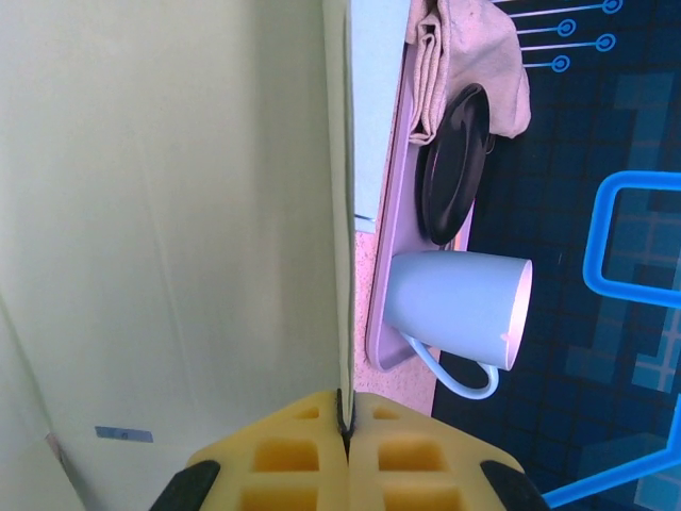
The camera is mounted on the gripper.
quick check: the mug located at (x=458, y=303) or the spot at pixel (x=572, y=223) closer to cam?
mug located at (x=458, y=303)
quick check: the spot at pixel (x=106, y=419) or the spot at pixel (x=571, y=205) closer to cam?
spot at pixel (x=106, y=419)
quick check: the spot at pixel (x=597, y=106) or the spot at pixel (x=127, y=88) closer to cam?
spot at pixel (x=127, y=88)
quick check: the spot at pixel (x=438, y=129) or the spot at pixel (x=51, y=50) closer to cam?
spot at pixel (x=51, y=50)
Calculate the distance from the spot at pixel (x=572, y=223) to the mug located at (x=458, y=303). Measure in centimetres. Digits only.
24.7
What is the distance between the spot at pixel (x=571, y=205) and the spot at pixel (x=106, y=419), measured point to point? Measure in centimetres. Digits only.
46.9
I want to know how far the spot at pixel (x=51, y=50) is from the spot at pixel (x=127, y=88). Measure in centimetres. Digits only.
2.2
